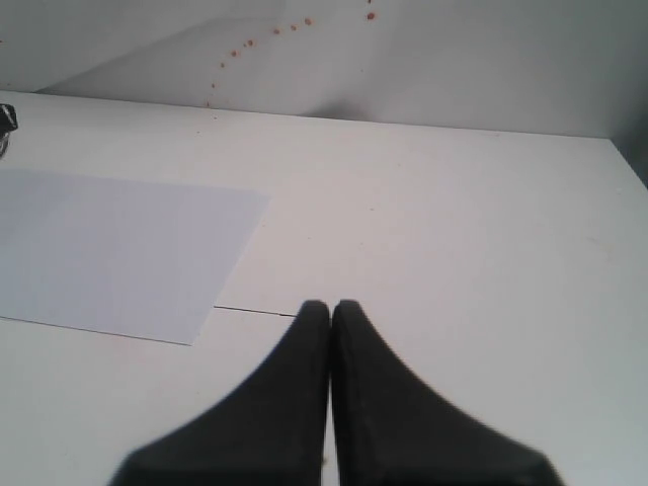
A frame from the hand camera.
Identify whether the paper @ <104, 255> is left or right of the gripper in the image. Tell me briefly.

Left, that's it.

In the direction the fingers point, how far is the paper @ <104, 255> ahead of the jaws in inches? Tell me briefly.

11.4 inches along the approach axis.

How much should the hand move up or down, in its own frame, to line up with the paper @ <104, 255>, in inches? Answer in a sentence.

Go 4.0 inches down.

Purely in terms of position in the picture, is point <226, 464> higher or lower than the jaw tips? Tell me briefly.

In the picture, point <226, 464> appears lower than the jaw tips.

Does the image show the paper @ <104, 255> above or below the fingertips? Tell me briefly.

In the image, the paper @ <104, 255> is above the fingertips.

